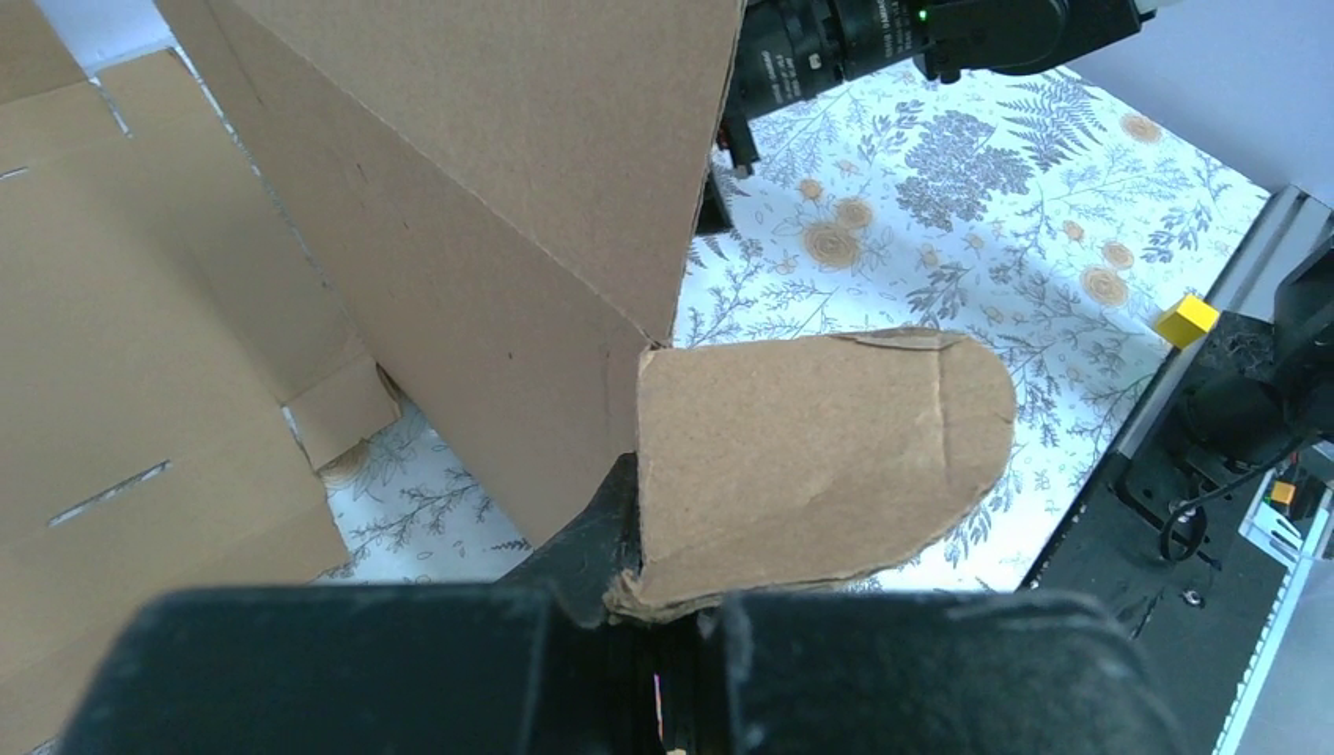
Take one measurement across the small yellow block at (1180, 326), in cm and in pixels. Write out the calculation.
Actual size ≈ 3.8 cm
Opposite edges: (1167, 340), (1206, 302)
Size in the image = √((1206 - 1167)² + (340 - 302)²) = 54 px
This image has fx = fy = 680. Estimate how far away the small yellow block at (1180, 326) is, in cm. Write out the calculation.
Depth = focal length × actual size / size in the image = 680 × 3.8 / 54 = 47.9 cm
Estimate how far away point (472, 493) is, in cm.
38.2
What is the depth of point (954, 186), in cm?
55.3
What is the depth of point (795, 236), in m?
0.505
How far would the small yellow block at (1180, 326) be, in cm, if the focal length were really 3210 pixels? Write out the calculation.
Depth = focal length × actual size / size in the image = 3210 × 3.8 / 54 = 225.9 cm
